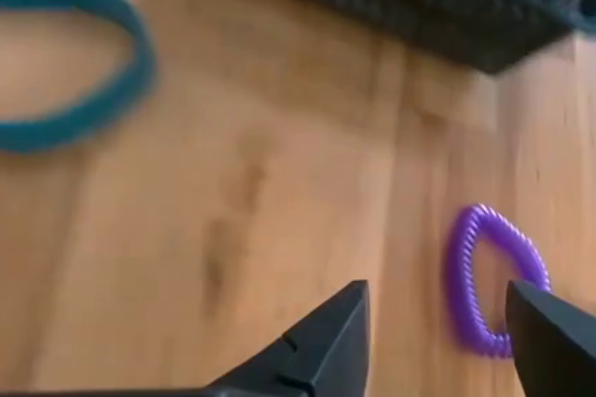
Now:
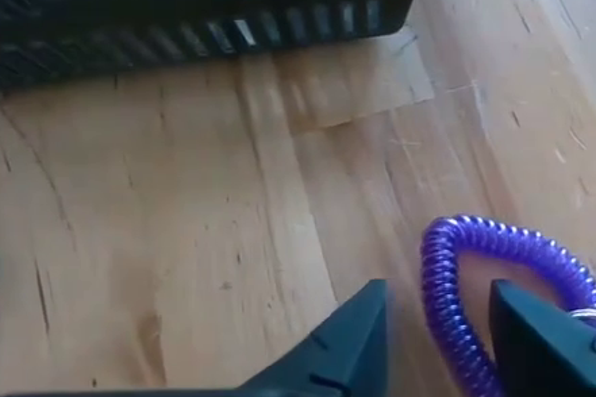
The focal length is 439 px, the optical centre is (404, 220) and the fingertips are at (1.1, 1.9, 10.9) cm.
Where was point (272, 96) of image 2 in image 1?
[396, 72]
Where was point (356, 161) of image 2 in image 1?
[433, 145]
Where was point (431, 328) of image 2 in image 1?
[442, 271]
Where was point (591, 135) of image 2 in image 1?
[575, 205]
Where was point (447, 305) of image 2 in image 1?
[462, 263]
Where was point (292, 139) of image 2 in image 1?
[398, 109]
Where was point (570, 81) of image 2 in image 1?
[576, 168]
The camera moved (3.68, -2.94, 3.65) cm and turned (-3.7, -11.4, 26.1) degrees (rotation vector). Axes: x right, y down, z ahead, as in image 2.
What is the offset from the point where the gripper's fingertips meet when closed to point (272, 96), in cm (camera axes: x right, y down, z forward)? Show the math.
Same point in image 1: (396, 72)
Lens distortion: small
Without the rotation = (396, 72) rotated by (3.7, 11.4, -26.1) degrees = (409, 40)
Disparity in x = 409 - 272 = 137 px
Pixels from centre = 409 - 404 = 5 px
Depth = (focal length × move right - pixels from centre × move ahead) / disparity = (439 × 3.68 - 5 × 3.65) / 137 = (1615.52 - 18.25) / 137 = 1597.27 / 137 = 11.7 cm
Right of the camera = (x - centre x) × depth / focal length = (272 - 404) × 11.7 / 439 = -3.5 cm
Down from the camera = (y - centre y) × depth / focal length = (96 - 220) × 11.7 / 439 = -3.3 cm
Offset = (right, down, depth) - fingertips = (-3.5, -3.3, 11.7) - (1.1, 1.9, 10.9) = (-4.6, -5.2, 0.8) cm
Between the fingers? no
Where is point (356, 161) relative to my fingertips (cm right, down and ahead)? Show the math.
Same point in image 1: (433, 145)
Lens distortion: small
Without the rotation = (433, 145) rotated by (3.7, 11.4, -26.1) degrees = (476, 89)
Disparity in x = 476 - 356 = 120 px
Pixels from centre = 476 - 404 = 72 px
Depth = (focal length × move right - pixels from centre × move ahead) / disparity = (439 × 3.68 - 72 × 3.65) / 120 = (1615.52 - 262.8) / 120 = 1352.72 / 120 = 11.3 cm
Right of the camera = (x - centre x) × depth / focal length = (356 - 404) × 11.3 / 439 = -1.2 cm
Down from the camera = (y - centre y) × depth / focal length = (161 - 220) × 11.3 / 439 = -1.5 cm
Offset = (right, down, depth) - fingertips = (-1.2, -1.5, 11.3) - (1.1, 1.9, 10.9) = (-2.3, -3.4, 0.4) cm
Between the fingers? no
